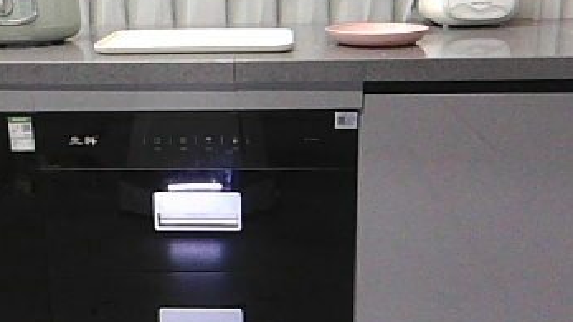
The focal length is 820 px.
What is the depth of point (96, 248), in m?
1.545
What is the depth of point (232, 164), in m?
1.479
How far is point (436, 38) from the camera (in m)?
1.641
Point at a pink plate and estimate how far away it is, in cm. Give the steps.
Position in the image: (374, 35)
Edges: (329, 33), (425, 33)
Apparent span = 425 − 329 = 96 px
True span ≈ 17.7 cm
Depth = focal length × true span ÷ apparent span = 820 × 17.7 ÷ 96 = 151.2 cm
